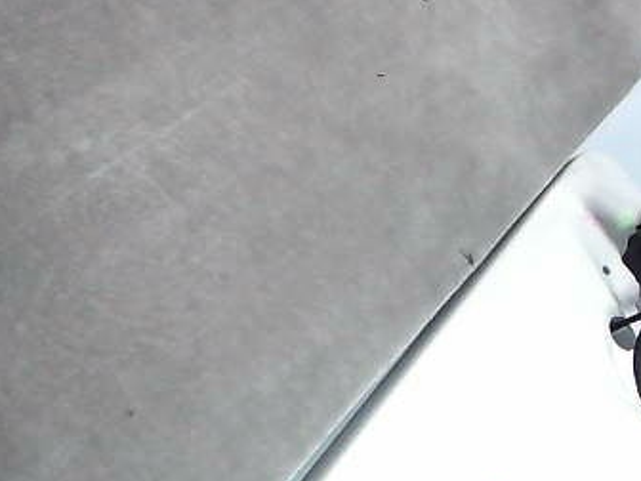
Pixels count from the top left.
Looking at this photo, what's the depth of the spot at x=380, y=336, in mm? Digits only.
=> 397
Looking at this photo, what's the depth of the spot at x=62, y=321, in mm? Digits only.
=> 314
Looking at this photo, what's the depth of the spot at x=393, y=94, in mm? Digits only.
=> 468
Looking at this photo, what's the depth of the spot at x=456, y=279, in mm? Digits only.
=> 439
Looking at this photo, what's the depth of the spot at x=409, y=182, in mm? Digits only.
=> 449
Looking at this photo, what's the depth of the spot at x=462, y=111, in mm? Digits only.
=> 493
